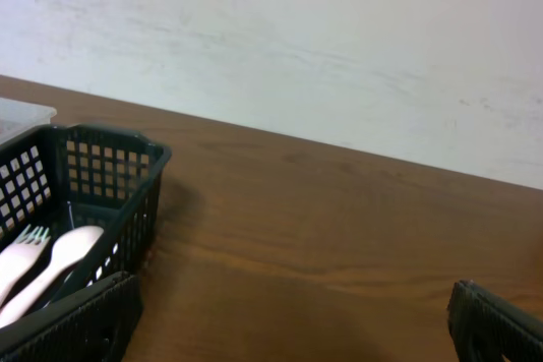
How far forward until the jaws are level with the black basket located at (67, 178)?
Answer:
That'd be 0.230 metres.
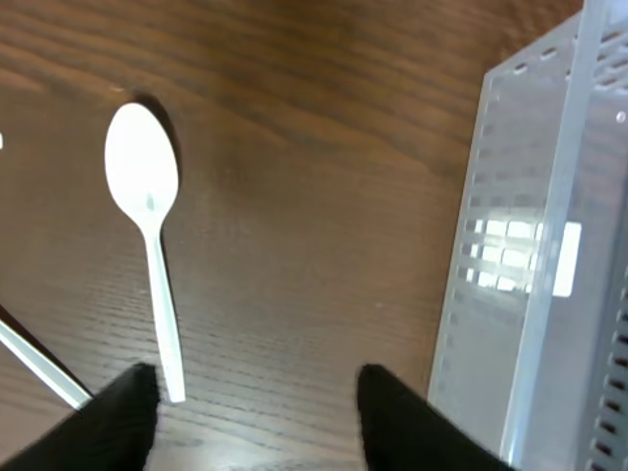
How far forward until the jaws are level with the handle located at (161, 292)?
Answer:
That'd be 0.133 metres.
